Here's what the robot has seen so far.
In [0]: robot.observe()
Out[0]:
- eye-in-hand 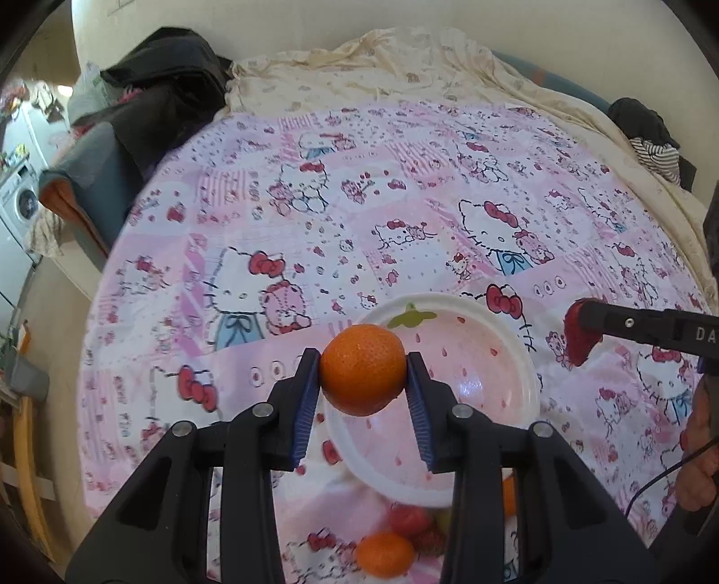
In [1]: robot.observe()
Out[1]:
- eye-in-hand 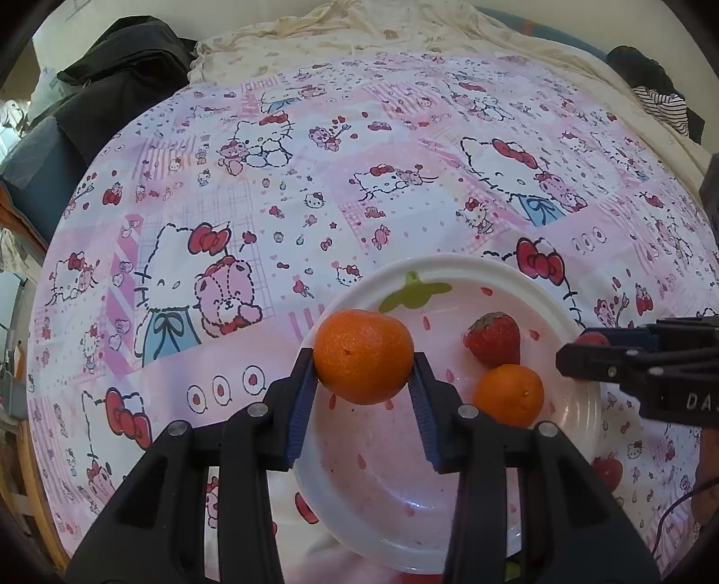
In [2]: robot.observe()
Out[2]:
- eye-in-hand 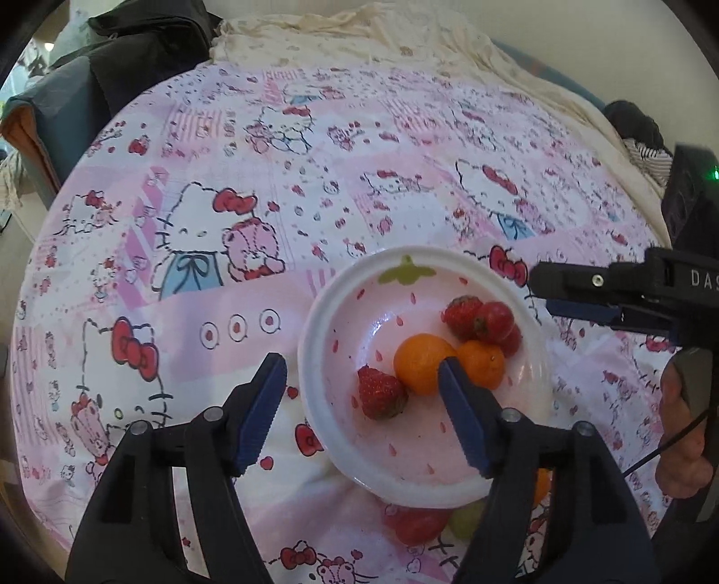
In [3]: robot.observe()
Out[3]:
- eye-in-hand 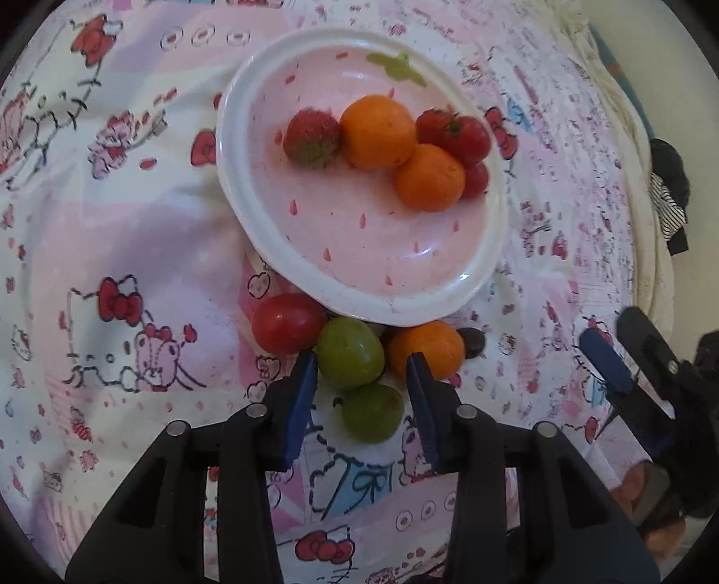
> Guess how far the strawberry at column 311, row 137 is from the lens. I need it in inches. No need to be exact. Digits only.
5
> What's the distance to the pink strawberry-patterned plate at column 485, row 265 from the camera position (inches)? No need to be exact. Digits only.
7
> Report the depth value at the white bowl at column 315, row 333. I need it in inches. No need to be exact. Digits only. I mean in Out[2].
7
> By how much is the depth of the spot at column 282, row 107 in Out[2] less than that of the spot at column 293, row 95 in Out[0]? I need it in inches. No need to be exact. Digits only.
15
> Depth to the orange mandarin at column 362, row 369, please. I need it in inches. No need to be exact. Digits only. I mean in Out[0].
4
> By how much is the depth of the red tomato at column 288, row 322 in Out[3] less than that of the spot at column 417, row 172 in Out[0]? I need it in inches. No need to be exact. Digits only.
12
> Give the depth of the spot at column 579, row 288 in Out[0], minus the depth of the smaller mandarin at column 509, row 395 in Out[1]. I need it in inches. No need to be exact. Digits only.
6
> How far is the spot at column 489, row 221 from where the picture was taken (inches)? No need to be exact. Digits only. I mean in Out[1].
8
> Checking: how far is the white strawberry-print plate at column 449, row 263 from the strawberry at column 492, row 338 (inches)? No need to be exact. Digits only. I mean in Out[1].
2
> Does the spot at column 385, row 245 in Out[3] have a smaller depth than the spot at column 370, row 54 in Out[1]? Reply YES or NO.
YES
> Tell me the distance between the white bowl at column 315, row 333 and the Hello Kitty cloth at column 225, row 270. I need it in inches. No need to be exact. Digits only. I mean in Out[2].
3
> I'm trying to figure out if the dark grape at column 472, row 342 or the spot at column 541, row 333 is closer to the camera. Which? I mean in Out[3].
dark grape at column 472, row 342
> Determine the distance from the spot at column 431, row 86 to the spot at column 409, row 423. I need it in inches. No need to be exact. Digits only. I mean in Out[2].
27
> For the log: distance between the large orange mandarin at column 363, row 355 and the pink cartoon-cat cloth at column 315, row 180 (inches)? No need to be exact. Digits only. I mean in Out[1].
8
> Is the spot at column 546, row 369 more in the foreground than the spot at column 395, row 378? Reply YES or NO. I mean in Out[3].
NO
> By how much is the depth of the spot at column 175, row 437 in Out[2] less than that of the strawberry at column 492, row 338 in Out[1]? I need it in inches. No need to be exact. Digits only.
3
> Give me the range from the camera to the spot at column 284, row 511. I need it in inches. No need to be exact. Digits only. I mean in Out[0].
6
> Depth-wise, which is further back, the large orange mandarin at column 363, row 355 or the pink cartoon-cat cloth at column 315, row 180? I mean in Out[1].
pink cartoon-cat cloth
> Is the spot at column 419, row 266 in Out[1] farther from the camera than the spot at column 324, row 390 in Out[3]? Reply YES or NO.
YES
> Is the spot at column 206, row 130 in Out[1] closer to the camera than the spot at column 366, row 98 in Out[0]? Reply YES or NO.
YES
